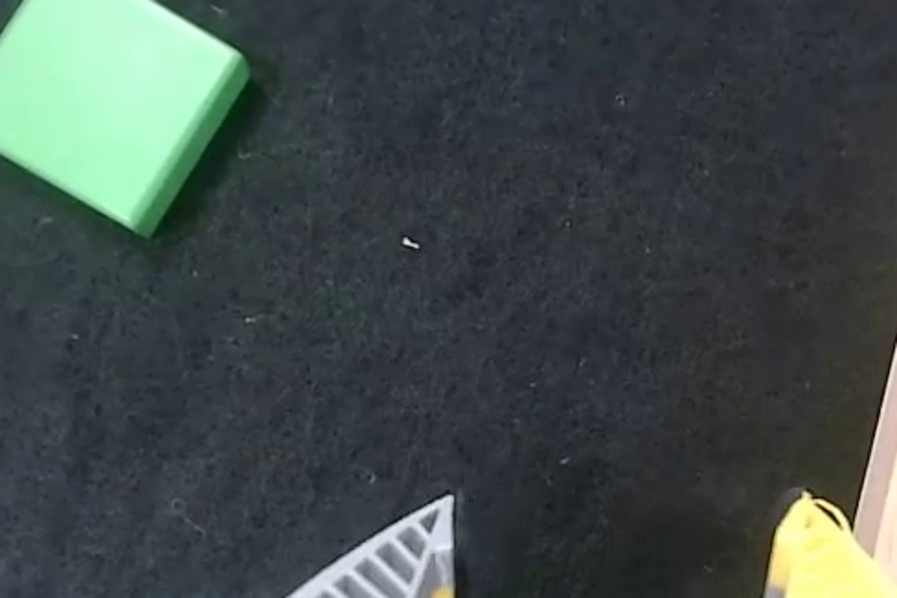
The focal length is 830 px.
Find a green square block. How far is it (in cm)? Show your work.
Location: (102, 91)
Edges: (48, 182), (154, 3)
Size in the image = √((154 − 48)² + (182 − 3)²) = 208 px
Real size ≈ 3.6 cm
Distance from the camera = focal length × real size ÷ size in the image = 830 × 3.6 ÷ 208 = 14.4 cm
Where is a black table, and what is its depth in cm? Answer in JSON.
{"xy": [583, 241], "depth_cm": 15.6}
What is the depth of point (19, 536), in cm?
14.4
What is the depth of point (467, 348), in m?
0.153
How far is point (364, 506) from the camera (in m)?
0.149
